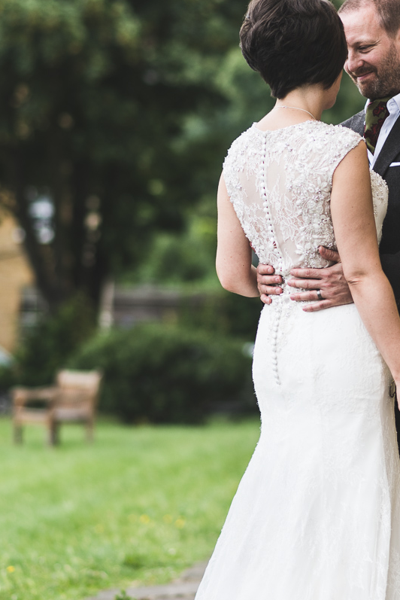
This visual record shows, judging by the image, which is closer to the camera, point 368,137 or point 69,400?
point 368,137

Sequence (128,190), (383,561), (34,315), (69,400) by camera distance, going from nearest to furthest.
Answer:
(383,561) → (69,400) → (128,190) → (34,315)

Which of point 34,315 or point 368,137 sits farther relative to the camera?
point 34,315

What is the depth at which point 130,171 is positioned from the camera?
81.4ft

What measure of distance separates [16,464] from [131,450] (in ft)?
5.89

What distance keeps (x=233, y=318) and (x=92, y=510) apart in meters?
25.0

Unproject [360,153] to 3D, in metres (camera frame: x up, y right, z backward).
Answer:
(0.40, 0.44, -3.35)

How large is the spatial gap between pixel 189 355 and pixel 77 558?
45.1 ft

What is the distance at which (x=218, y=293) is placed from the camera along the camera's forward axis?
112ft

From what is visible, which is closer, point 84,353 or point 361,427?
point 361,427

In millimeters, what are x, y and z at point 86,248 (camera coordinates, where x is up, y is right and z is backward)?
(1030, -2269, -25130)

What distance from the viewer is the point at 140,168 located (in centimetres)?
2328

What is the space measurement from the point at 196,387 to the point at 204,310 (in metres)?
5.98

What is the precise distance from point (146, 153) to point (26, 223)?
10.5 feet

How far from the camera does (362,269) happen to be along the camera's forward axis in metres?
3.33

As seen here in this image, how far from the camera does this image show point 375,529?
3395 mm

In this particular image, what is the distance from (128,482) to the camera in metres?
12.1

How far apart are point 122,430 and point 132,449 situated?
3.83 m

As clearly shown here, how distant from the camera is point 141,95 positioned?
73.4 ft

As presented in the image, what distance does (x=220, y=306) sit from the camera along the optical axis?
103ft

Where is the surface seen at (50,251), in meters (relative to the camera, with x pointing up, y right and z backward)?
(0.93, -2.88, -24.22)

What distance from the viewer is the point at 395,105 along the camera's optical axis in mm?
3687

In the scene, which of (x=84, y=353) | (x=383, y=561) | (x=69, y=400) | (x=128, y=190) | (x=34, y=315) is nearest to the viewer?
(x=383, y=561)
